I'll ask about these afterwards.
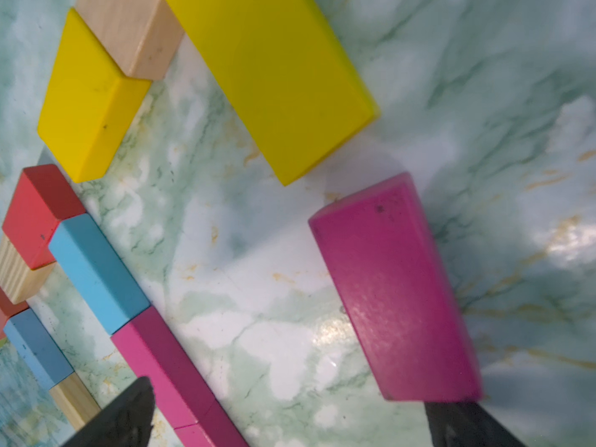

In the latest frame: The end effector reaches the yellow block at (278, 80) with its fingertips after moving 0 cm left, 9 cm up and 2 cm forward.
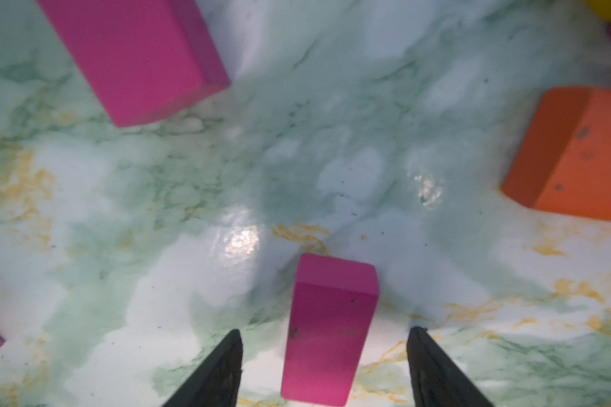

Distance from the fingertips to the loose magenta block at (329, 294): 3 cm.
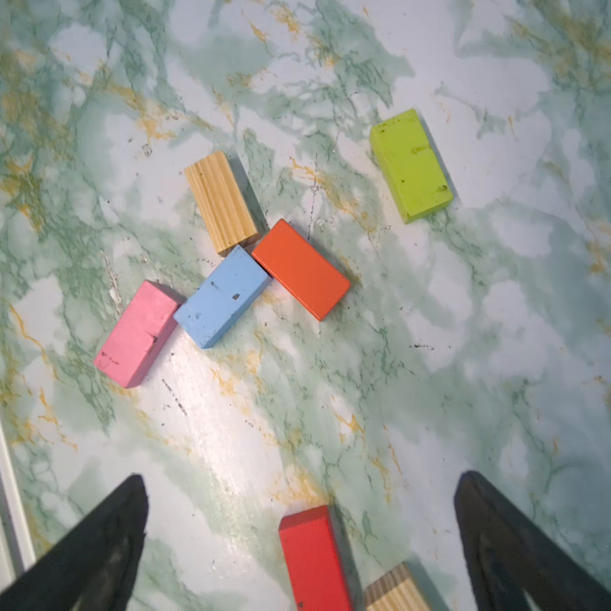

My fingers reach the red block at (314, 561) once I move 1 cm right, 12 cm down and 5 cm forward.
